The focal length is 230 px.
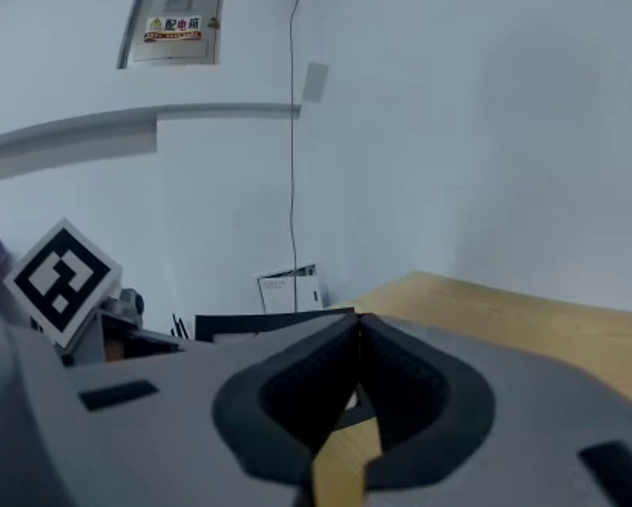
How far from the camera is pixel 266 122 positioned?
3.165ft

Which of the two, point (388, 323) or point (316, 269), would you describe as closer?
point (388, 323)

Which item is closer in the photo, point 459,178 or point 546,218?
point 546,218

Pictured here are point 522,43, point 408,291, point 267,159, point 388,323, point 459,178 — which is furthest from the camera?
point 267,159

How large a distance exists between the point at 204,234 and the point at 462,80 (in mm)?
1060

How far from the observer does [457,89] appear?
37.3 cm

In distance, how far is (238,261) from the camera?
1046 millimetres

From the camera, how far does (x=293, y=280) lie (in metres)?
1.053

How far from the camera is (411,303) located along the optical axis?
1.623 ft

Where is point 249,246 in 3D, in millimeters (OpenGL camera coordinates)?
(-299, 26, -1049)

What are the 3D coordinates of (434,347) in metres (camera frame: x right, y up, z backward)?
(0.042, -0.036, -0.077)

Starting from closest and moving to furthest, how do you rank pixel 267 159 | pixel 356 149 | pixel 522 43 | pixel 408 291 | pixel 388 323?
pixel 388 323, pixel 522 43, pixel 408 291, pixel 356 149, pixel 267 159

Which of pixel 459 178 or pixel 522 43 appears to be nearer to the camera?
pixel 522 43

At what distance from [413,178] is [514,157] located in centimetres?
29.2

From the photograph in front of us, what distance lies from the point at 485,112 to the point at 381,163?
37.9cm

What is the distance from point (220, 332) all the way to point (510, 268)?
528 mm

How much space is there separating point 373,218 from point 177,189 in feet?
2.671

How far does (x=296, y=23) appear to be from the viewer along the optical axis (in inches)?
32.11

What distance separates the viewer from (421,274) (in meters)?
0.634

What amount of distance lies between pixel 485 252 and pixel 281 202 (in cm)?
86.0

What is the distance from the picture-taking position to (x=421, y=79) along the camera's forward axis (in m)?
0.450

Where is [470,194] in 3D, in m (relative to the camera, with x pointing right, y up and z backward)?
(0.348, 0.124, -0.438)

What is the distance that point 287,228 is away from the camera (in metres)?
1.092
